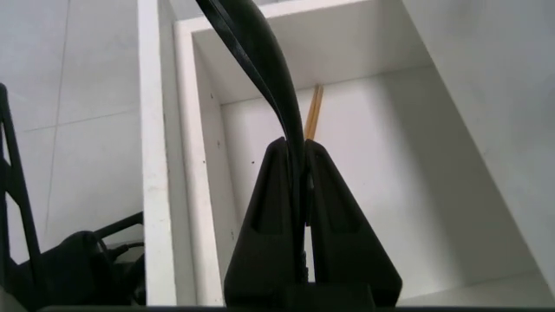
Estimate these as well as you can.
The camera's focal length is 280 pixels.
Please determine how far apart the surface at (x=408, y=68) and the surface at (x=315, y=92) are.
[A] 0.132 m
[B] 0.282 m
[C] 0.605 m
[A]
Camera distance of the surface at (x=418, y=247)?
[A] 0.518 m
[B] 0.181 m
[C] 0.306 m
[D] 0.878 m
[C]
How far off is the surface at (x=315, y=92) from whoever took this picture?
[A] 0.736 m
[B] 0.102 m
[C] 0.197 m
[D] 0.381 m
[D]
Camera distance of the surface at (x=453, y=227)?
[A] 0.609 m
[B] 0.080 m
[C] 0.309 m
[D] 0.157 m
[C]
